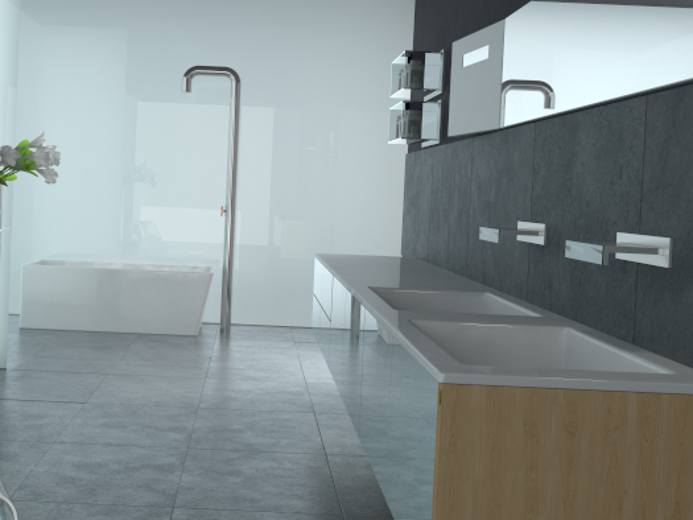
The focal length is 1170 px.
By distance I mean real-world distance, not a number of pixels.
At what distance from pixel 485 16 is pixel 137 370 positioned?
4.56m

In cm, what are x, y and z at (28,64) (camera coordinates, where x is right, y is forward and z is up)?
(-355, 1278, 219)

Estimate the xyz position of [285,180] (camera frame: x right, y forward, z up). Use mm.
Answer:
(-683, 13093, 896)

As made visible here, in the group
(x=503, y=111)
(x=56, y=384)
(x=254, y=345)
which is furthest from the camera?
(x=254, y=345)

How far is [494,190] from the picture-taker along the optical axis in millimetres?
5883

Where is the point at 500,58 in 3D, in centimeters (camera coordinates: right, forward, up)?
(75, 575, 98)

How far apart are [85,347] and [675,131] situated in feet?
26.4

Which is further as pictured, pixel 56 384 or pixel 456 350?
pixel 56 384

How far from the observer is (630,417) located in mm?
2947

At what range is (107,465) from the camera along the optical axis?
6.25 m

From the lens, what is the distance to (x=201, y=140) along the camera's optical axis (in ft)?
42.6

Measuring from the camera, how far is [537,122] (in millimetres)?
5050

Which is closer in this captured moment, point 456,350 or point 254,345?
point 456,350

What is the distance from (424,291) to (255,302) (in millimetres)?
7734

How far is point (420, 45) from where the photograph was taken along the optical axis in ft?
29.1

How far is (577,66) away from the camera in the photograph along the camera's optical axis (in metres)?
4.40

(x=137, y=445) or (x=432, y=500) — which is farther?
(x=137, y=445)

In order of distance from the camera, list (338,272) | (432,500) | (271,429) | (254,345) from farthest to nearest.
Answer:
1. (254,345)
2. (271,429)
3. (338,272)
4. (432,500)

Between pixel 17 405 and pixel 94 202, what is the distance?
18.0 ft

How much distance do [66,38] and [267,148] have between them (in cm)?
256

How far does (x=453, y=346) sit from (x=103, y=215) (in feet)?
30.8

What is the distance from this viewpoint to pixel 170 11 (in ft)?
42.3

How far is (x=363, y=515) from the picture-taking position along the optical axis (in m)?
5.60
